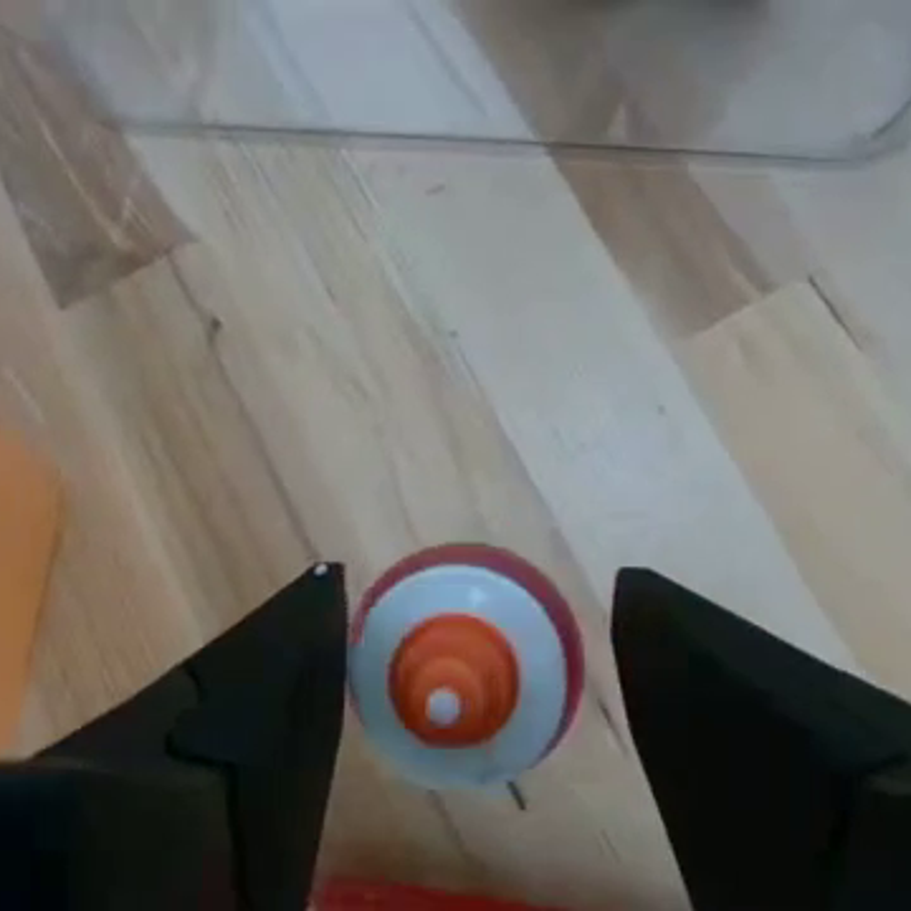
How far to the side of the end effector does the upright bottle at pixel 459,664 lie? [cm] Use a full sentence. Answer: The lateral shift required before the jaws line up with the upright bottle at pixel 459,664 is 0.4 centimeters left.
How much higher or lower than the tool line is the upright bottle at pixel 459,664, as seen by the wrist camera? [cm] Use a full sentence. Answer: The vertical component of the upright bottle at pixel 459,664's offset from the gripper axis, in the wrist image, is 0.2 centimeters down.
